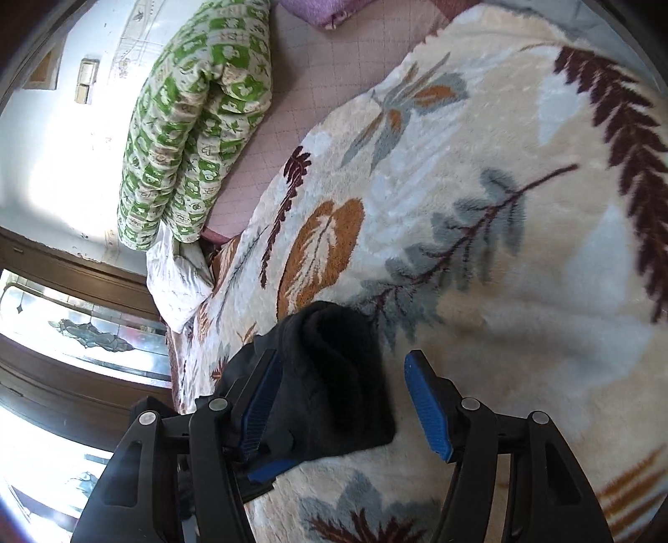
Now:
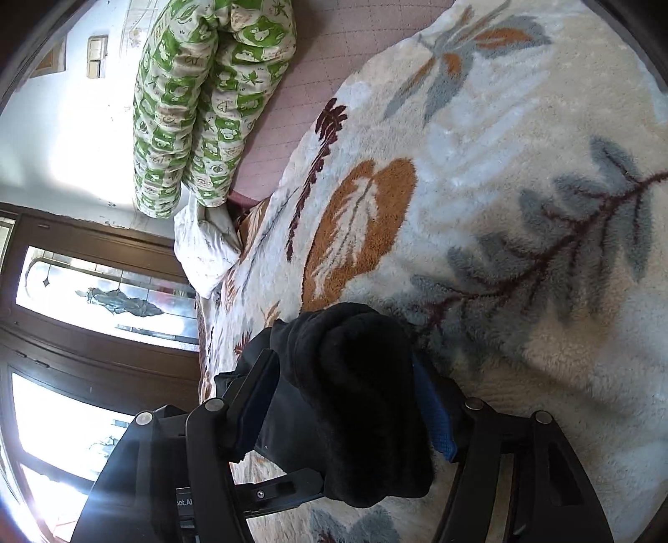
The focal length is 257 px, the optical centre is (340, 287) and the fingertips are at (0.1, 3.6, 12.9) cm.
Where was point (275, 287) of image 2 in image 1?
[250, 312]
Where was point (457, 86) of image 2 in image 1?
[396, 140]
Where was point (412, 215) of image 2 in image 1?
[361, 240]
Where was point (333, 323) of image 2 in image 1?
[311, 311]
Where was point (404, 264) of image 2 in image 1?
[356, 275]
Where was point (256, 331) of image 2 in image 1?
[233, 353]
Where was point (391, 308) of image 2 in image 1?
[350, 306]
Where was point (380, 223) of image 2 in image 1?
[338, 249]
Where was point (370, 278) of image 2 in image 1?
[332, 289]
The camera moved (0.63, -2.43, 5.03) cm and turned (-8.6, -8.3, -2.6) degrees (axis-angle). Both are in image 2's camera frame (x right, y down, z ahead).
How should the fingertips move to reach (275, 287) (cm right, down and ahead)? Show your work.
In image 1: (250, 312)
Lens distortion: small
With the camera's turn undone = (250, 312) rotated by (8.6, 8.3, 2.6) degrees = (290, 270)
Disparity in y = 270 - 287 = -17 px
Pixels from centre = 270 - 287 = -17 px
Depth = (focal length × move down - pixels from centre × move ahead) / disparity = (257 × (-2.43) - (-17) × 5.03) / (-17) = (-624.51 - (-85.51)) / (-17) = -539 / (-17) = 31.7 cm
Right of the camera ≈ -8.3 cm
Down from the camera ≈ 0.0 cm
From the fingertips = (right, down, depth) - fingertips = (-8.3, 0.0, 31.7) - (0.1, 3.6, 12.9) = (-8.4, -3.6, 18.8) cm
Between the fingers? no
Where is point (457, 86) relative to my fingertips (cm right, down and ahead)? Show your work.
In image 1: (396, 140)
Lens distortion: too large to triangulate
Depth ≈ 11.7 cm
Right of the camera ≈ 7.7 cm
Down from the camera ≈ -13.2 cm
From the fingertips = (right, down, depth) - fingertips = (7.7, -13.2, 11.7) - (0.1, 3.6, 12.9) = (7.6, -16.8, -1.2) cm
Between the fingers? no
